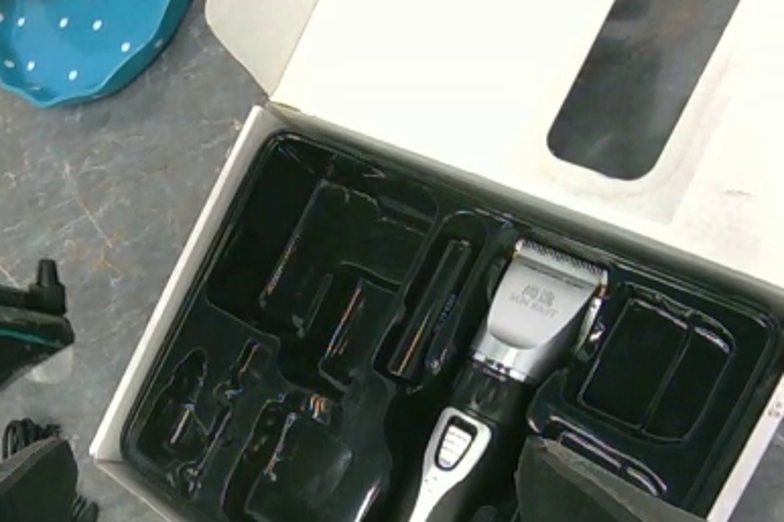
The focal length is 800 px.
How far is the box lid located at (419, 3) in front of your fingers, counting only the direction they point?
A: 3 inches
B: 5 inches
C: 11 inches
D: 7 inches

C

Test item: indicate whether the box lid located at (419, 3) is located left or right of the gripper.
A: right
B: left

A

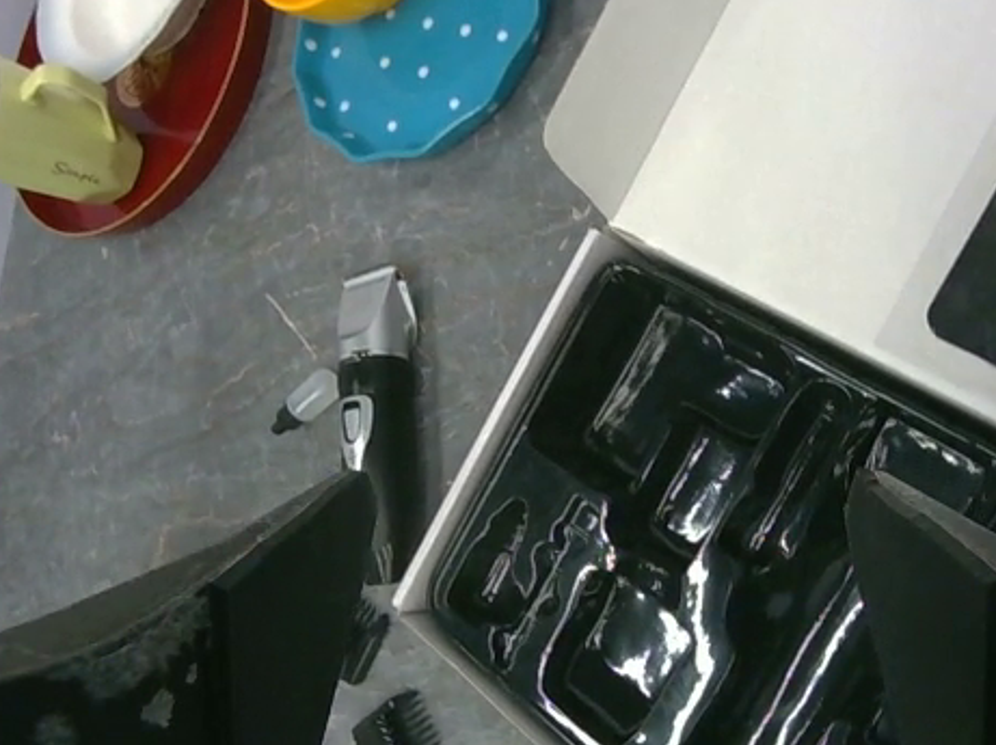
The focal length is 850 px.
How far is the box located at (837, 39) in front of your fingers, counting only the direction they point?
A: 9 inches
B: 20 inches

A

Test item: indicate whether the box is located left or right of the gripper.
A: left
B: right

B

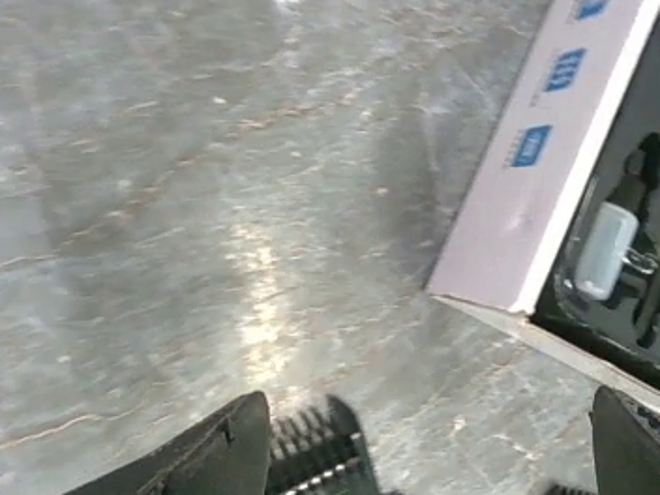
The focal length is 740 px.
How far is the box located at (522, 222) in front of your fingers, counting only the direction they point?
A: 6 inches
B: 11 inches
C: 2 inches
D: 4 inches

D

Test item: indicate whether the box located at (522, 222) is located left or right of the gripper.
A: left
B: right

B

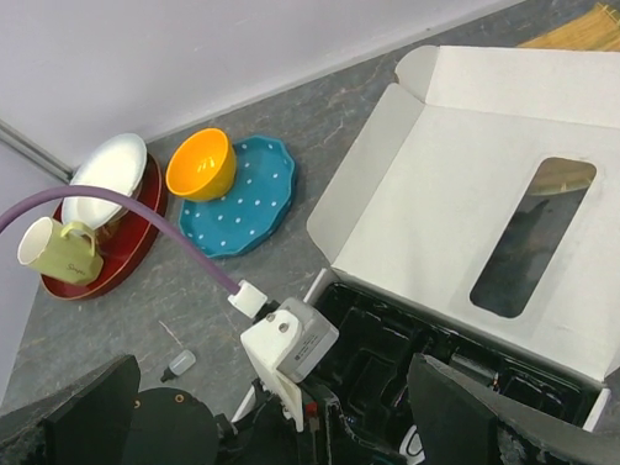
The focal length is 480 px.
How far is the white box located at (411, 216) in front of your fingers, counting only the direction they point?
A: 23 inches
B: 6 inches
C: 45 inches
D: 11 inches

D

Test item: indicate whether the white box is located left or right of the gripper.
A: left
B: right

B

